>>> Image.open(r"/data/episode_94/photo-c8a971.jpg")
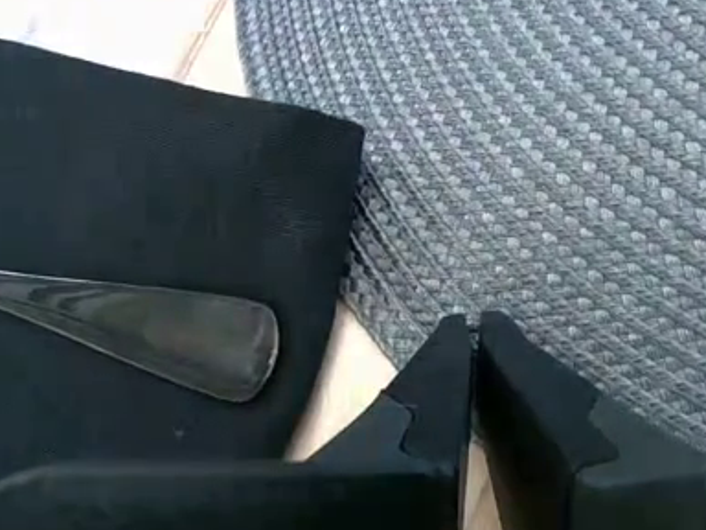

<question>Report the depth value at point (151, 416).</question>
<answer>12.5cm</answer>
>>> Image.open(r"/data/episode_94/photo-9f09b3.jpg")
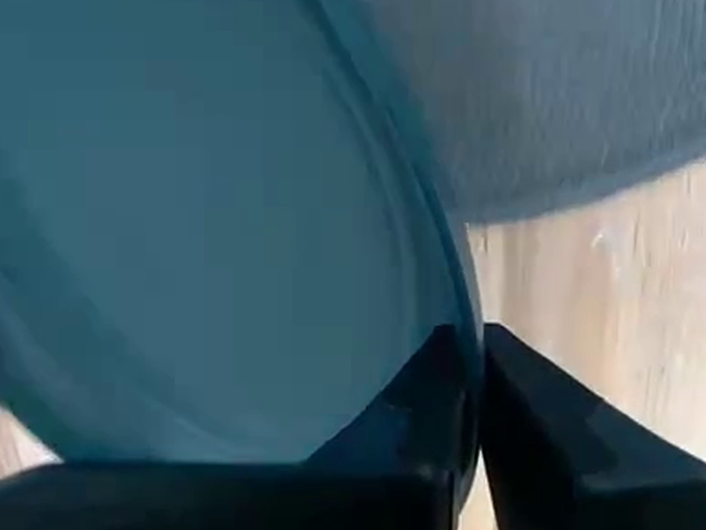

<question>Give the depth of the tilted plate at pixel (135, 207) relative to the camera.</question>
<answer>15.0cm</answer>
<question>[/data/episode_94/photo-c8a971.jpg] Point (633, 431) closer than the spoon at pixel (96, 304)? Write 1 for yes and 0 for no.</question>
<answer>1</answer>
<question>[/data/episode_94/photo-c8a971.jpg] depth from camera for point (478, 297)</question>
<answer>11.1cm</answer>
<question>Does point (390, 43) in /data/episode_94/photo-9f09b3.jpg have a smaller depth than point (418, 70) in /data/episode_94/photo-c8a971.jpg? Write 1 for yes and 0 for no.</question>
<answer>0</answer>
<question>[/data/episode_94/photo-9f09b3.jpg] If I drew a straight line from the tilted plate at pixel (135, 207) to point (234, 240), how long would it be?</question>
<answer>2.8cm</answer>
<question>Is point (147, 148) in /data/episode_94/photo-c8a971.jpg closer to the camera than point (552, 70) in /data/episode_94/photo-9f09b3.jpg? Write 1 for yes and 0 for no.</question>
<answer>1</answer>
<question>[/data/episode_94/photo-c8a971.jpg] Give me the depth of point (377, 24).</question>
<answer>13.1cm</answer>
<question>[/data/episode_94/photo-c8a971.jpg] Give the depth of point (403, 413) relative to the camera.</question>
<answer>7.0cm</answer>
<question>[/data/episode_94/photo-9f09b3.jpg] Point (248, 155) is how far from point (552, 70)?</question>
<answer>10.5cm</answer>
